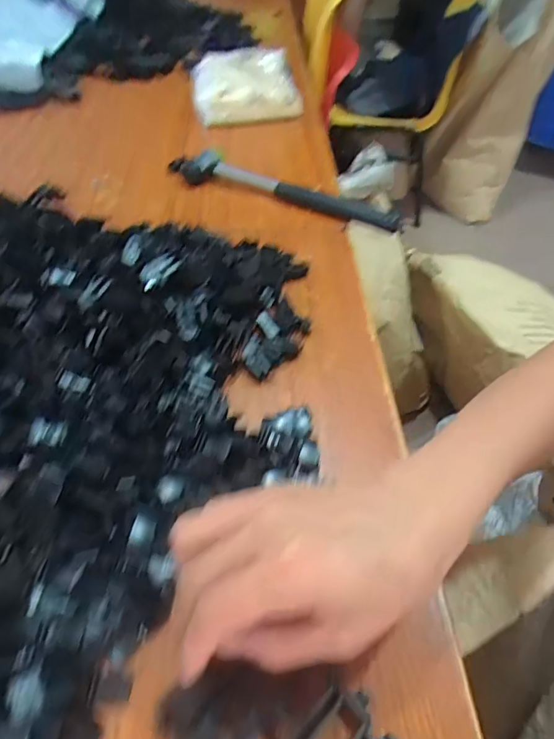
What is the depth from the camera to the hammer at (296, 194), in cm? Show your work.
Opposite edges: (171, 161), (399, 217)
Real size across the view: about 24.6 cm
Size in pixels = sqrt((399 - 171)^2 + (217 - 161)^2) = 235 px
Focal length: about 470 px
Distance = focal length * real size / size in pixels = 470 * 24.6 / 235 = 49.2 cm
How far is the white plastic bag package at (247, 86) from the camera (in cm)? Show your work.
Opposite edges: (192, 96), (301, 97)
Real size across the view: about 14.5 cm
Size in pixels = sqrt((301 - 192)^2 + (97 - 96)^2) = 109 px
Distance = focal length * real size / size in pixels = 470 * 14.5 / 109 = 62.5 cm
